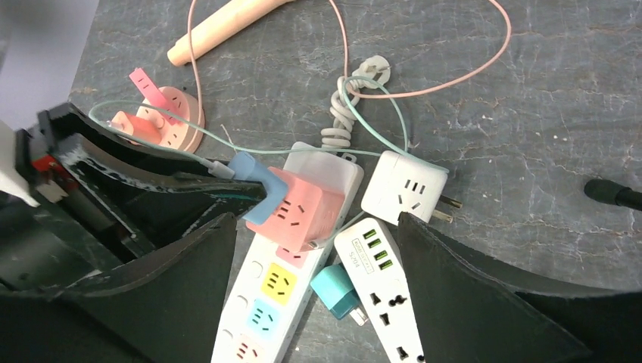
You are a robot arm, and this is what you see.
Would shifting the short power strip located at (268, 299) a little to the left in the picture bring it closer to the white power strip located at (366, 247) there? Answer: no
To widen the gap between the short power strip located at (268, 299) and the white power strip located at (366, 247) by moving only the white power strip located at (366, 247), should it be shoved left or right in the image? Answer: right
